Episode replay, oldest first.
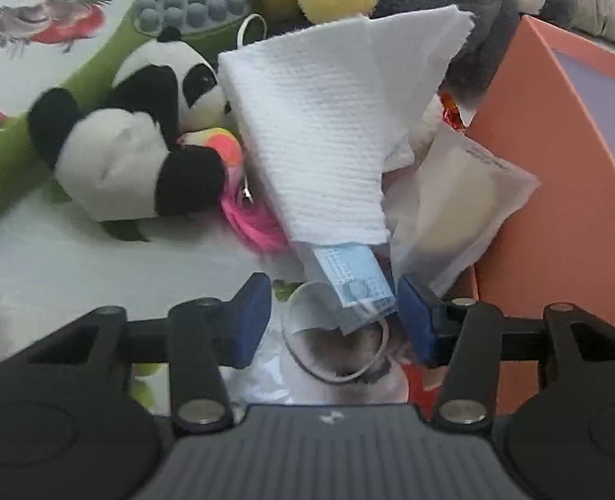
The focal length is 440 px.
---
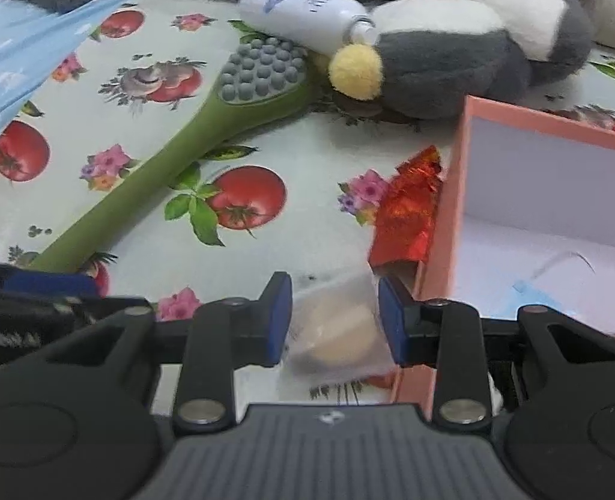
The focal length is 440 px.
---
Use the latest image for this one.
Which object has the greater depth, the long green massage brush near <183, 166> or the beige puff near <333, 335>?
The long green massage brush
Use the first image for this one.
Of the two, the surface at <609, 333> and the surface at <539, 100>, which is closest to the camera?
The surface at <609, 333>
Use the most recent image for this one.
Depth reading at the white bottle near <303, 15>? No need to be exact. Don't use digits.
Thirty-seven centimetres
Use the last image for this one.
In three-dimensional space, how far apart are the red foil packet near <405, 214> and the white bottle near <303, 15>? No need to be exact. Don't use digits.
Twenty-one centimetres
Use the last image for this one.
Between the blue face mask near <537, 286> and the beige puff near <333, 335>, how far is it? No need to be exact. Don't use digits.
Seventeen centimetres
